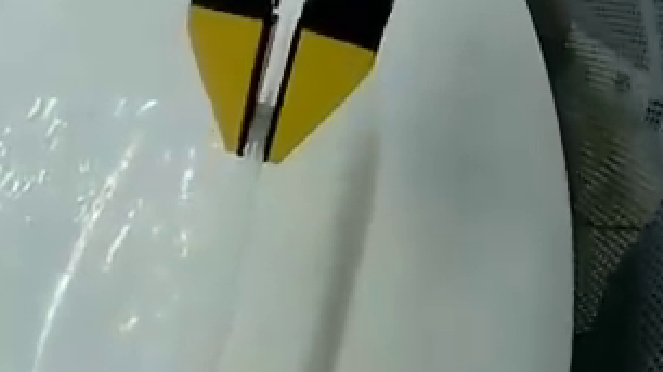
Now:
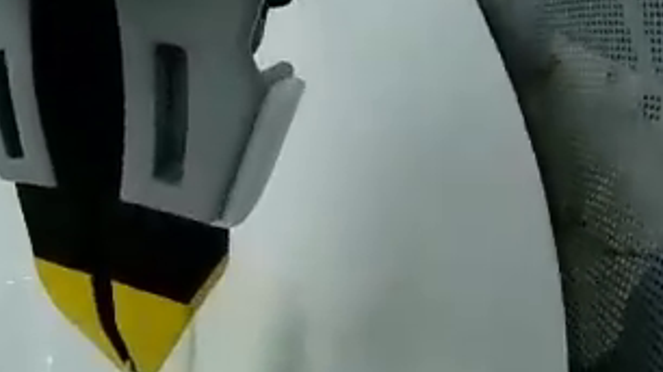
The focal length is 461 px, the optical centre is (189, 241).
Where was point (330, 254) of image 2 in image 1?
[359, 132]
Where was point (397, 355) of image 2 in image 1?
[418, 223]
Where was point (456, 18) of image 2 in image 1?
out of view
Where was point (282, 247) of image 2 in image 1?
hidden
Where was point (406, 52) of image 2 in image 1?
out of view
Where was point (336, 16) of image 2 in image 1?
out of view
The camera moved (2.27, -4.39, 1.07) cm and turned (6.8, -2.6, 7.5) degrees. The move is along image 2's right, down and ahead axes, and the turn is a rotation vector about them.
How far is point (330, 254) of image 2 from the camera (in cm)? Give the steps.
Same point in image 1: (359, 132)
Lens distortion: too large to triangulate
Estimated depth ~ 19.6 cm
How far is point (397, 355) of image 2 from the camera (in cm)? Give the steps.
Same point in image 1: (418, 223)
Lens distortion: too large to triangulate
Estimated depth ~ 16.0 cm
